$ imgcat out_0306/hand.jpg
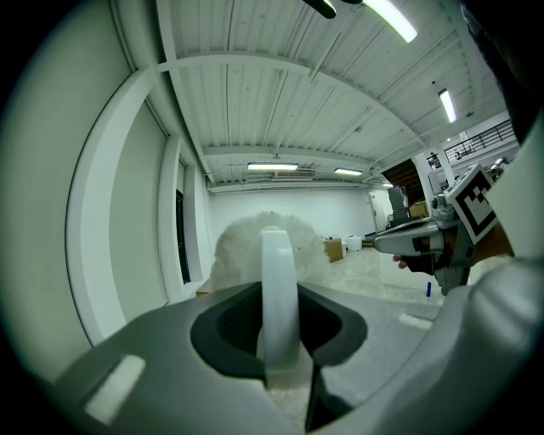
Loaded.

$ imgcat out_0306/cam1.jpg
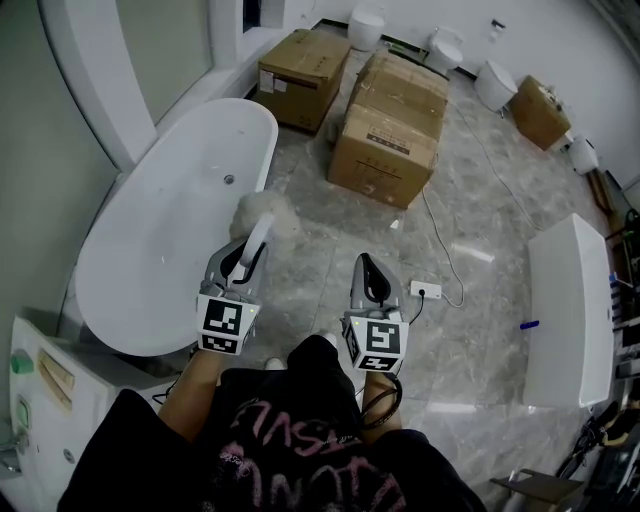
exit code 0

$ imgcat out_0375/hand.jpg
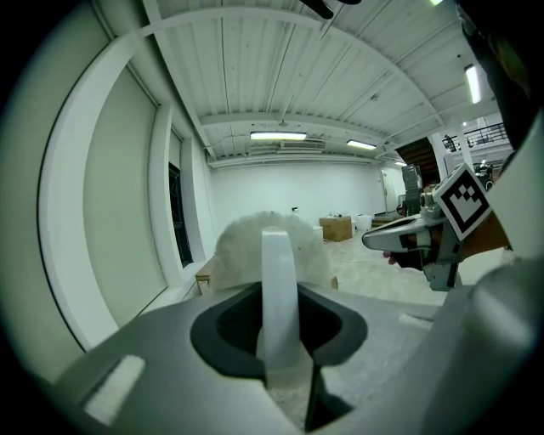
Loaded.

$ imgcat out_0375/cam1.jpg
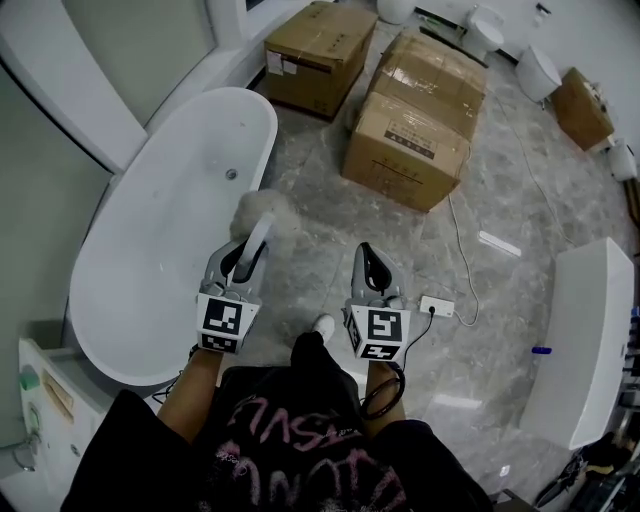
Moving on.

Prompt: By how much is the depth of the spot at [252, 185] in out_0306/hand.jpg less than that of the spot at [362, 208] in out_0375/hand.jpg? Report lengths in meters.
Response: 0.75 meters

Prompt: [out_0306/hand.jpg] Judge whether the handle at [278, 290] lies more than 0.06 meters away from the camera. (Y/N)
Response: Y

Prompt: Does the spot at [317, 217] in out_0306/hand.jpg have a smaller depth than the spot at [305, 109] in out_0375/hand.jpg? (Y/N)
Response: N

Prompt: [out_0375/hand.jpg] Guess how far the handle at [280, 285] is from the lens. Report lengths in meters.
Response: 0.08 meters

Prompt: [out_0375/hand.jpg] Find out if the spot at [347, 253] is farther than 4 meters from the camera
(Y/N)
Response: N

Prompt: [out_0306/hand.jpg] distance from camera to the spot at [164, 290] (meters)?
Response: 1.01 meters

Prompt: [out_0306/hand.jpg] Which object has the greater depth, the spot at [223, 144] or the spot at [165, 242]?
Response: the spot at [223, 144]

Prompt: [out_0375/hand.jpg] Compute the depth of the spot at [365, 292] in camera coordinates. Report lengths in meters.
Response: 1.10 meters

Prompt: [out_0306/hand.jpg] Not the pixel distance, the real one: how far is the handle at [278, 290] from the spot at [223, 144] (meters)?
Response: 2.65 meters

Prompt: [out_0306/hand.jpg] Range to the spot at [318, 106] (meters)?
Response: 1.53 meters

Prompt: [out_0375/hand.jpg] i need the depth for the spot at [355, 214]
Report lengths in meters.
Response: 3.96 meters

